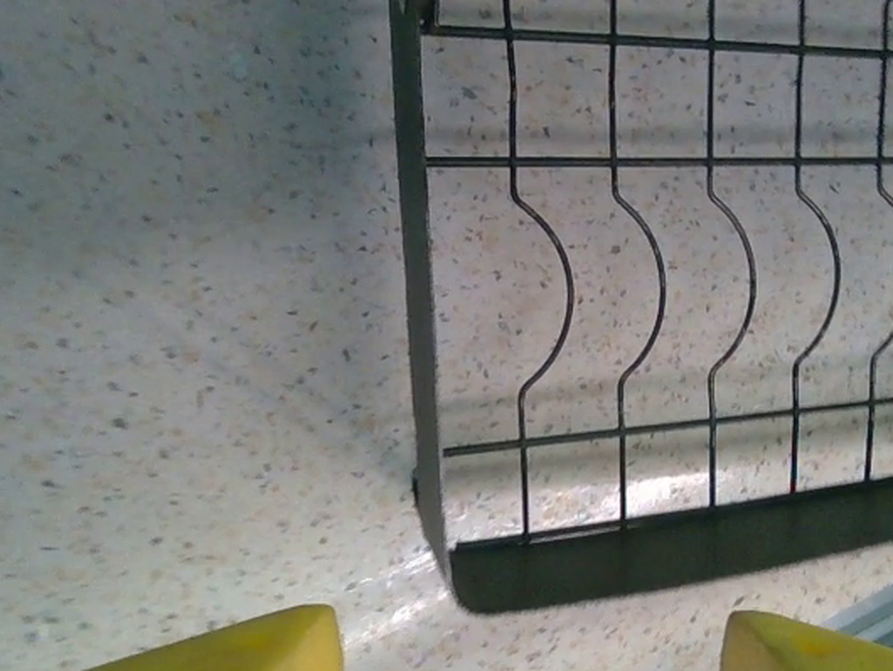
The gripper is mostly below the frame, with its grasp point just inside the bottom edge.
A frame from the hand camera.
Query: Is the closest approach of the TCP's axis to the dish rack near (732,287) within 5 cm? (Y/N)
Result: N.
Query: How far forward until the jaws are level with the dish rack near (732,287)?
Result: Something like 18.5 cm.
